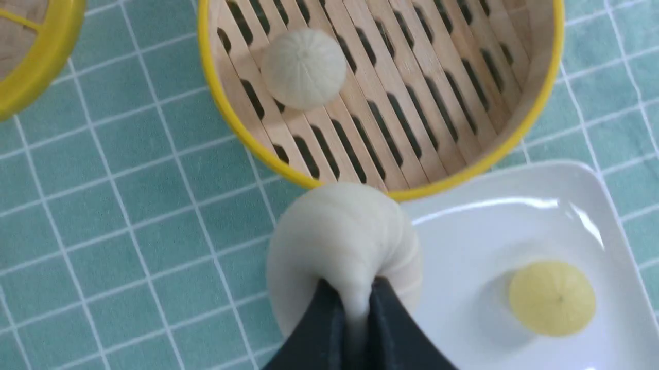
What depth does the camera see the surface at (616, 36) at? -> Approximately 35.2 centimeters.
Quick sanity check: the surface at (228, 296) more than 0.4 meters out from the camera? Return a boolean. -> False
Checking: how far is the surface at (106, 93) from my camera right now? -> Around 32.7 centimeters.
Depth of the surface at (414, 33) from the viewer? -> 31.2 centimeters, roughly.
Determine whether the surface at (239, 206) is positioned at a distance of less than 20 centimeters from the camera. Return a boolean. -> False
